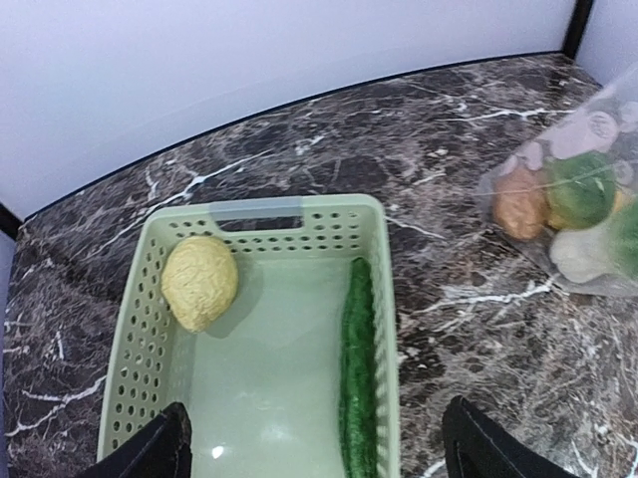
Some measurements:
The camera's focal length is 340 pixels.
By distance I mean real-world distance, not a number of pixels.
Q1. Quick check: how far is pixel (245, 450) from pixel (417, 241)?
A1. 25.5 centimetres

Q2. the depth at pixel (134, 135)?
A2. 45.5 centimetres

Q3. Looking at this photo, is pixel (372, 455) or pixel (417, 241) farther from where the picture was taken?
A3. pixel (417, 241)

Q4. For this photo, is pixel (343, 102) or pixel (455, 461) closer to the camera?
A4. pixel (455, 461)

Q5. Distance of pixel (134, 135) relative to pixel (372, 455)?
A5. 50.6 centimetres

Q6. camera to pixel (245, 450) distance pls
A6. 24.9 centimetres

Q7. Using depth, how far is pixel (343, 102) from pixel (455, 461)?
A7. 46.4 centimetres

